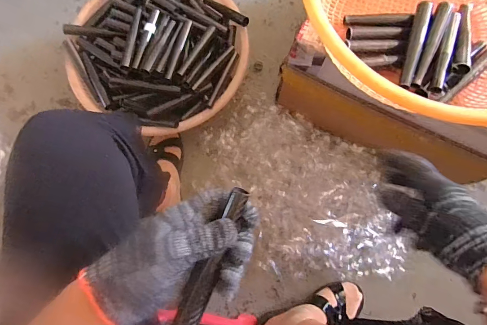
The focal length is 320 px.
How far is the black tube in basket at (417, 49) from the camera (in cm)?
49.3
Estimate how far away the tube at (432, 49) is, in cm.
49.5
